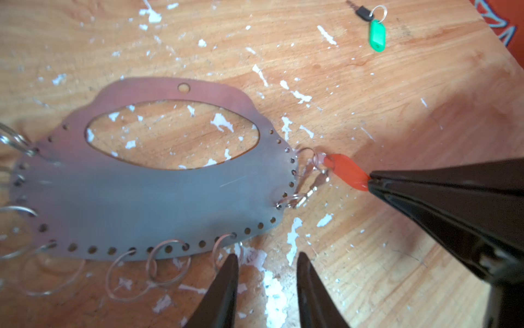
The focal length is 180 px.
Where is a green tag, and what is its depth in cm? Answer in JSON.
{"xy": [377, 29], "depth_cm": 23.3}
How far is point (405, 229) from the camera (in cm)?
16.3
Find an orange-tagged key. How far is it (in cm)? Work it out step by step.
Position in the image: (344, 167)
Edge pixels: (328, 154), (367, 185)
Size in the image = √((367 − 328)² + (185 − 154)²) = 50 px
Physical size ≈ 3.9 cm
Depth = focal length × physical size / size in the image = 180 × 3.9 / 50 = 14.0 cm
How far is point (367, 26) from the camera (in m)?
0.236
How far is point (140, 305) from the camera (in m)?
0.103
